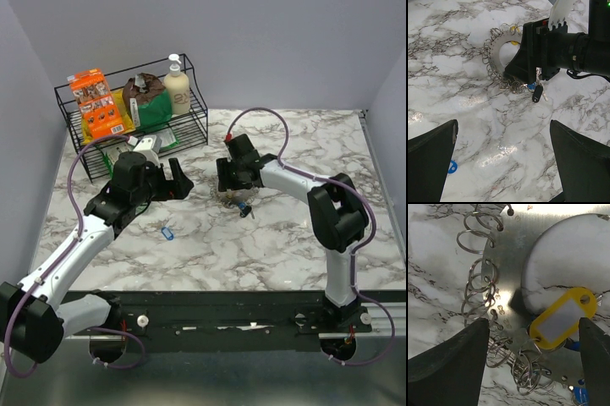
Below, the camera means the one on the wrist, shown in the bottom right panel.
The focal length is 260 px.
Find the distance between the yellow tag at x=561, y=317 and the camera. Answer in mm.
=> about 169 millimeters
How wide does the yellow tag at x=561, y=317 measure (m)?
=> about 0.024 meters
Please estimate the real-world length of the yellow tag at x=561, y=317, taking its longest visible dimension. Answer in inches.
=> about 2.0 inches
